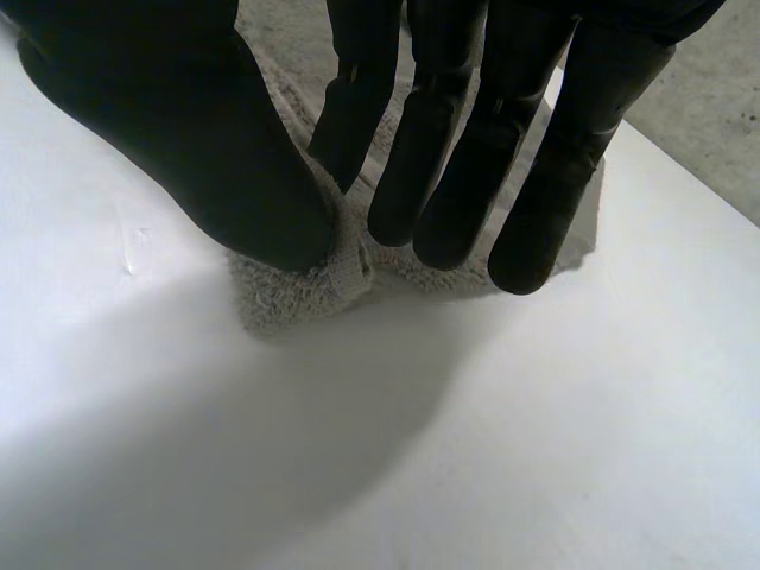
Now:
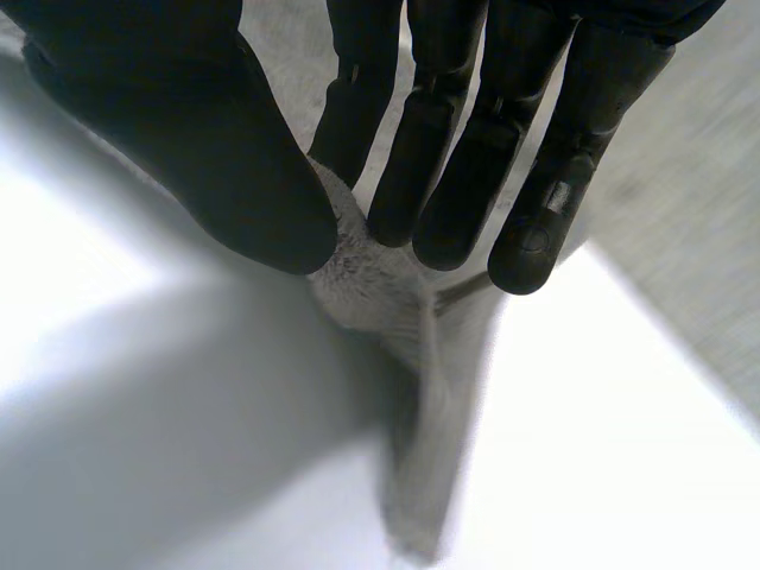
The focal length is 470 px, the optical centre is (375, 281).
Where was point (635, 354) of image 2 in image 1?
out of view
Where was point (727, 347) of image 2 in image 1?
out of view
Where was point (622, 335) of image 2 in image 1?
[757, 273]
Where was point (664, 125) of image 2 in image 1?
out of view
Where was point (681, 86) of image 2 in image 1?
out of view
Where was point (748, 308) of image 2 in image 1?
out of view
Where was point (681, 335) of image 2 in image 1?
out of view
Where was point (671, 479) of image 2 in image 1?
out of view
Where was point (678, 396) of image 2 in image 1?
out of view
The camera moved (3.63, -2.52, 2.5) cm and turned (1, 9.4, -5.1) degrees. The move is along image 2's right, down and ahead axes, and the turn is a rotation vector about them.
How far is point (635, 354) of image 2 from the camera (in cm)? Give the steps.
Same point in image 1: out of view, so can't triangulate
Estimated depth ≈ 46.9 cm
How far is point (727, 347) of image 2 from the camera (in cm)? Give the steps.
Same point in image 1: out of view, so can't triangulate
Estimated depth ≈ 52.1 cm
